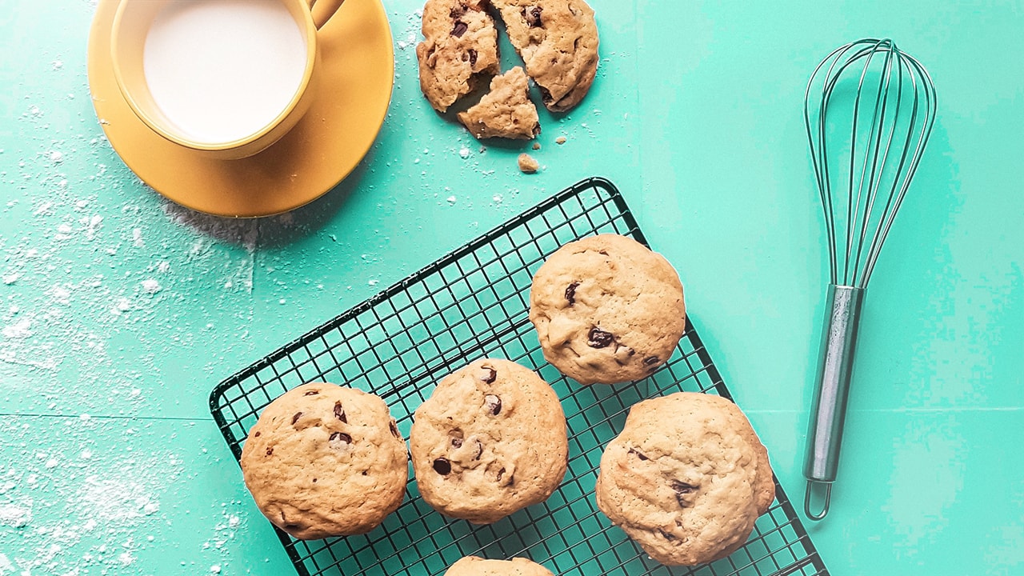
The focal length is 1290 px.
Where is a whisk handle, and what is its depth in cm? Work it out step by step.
Location: (833, 382)
Endpoints: (820, 516), (847, 286)
Size in pixels = √((847 - 820)² + (516 - 286)²) = 232 px
Physical size ≈ 11.8 cm
Depth = focal length × physical size / size in pixels = 1290 × 11.8 / 232 = 65.6 cm
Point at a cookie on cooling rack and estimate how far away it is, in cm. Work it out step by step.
Location: (685, 478)
Endpoints: (610, 444), (761, 514)
Size in pixels = √((761 - 610)² + (514 - 444)²) = 166 px
Physical size ≈ 8.0 cm
Depth = focal length × physical size / size in pixels = 1290 × 8.0 / 166 = 62.2 cm
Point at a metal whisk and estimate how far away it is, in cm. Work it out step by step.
Location: (858, 207)
Endpoints: (816, 518), (878, 43)
Size in pixels = √((878 - 816)² + (518 - 43)²) = 479 px
Physical size ≈ 26.0 cm
Depth = focal length × physical size / size in pixels = 1290 × 26.0 / 479 = 70.0 cm
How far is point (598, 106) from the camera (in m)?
0.699
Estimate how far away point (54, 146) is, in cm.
69.7
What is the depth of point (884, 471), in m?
0.696
